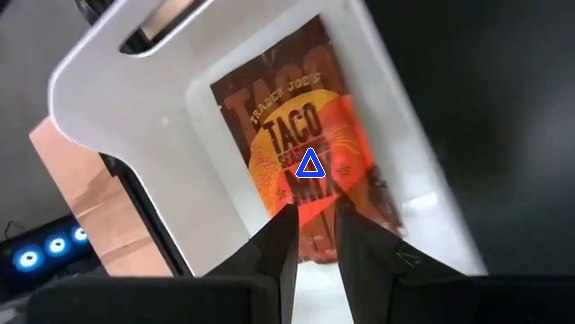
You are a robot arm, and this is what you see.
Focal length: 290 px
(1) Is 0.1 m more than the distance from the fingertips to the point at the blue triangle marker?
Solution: Yes.
